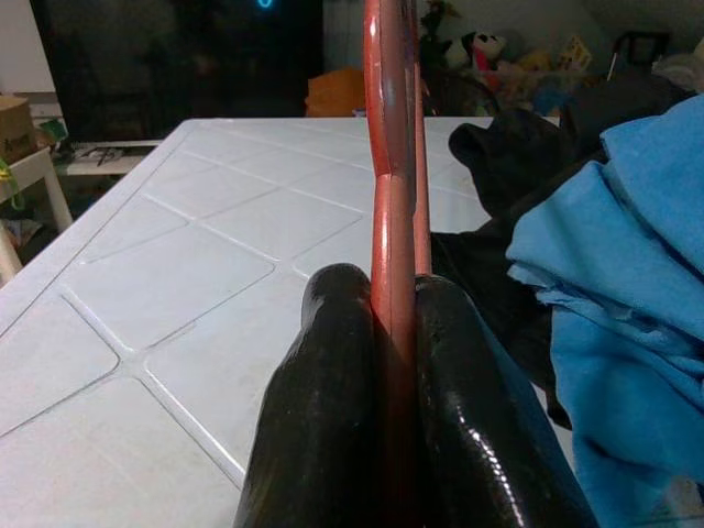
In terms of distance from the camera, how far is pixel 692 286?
0.166m

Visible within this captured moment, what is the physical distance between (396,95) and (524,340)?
161 mm

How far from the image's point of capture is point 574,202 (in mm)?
219

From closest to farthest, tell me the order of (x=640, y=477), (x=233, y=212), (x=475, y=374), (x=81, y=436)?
(x=475, y=374), (x=640, y=477), (x=81, y=436), (x=233, y=212)

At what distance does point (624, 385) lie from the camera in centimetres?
16.0

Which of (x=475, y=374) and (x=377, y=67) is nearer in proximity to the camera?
(x=475, y=374)

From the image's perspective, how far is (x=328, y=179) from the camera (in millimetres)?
460

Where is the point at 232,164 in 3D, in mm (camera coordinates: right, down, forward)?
(-138, -115, 518)

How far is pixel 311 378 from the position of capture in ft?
0.199

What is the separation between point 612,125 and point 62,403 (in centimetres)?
30.4

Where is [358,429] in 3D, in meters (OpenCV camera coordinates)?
(0.001, 0.021, 0.057)

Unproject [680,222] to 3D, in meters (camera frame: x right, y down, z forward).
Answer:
(0.131, -0.016, 0.175)

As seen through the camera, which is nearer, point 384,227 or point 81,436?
point 384,227

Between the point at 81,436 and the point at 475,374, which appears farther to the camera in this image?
the point at 81,436

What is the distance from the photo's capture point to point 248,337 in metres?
0.232

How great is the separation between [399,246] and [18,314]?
251 mm

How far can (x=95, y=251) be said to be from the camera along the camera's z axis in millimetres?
318

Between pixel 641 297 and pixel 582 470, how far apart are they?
0.071 metres

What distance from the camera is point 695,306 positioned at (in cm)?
16.1

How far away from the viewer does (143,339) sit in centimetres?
22.8

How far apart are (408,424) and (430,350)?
0.013 m

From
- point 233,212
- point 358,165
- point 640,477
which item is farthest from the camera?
point 358,165

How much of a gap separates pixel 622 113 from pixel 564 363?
15.2 cm
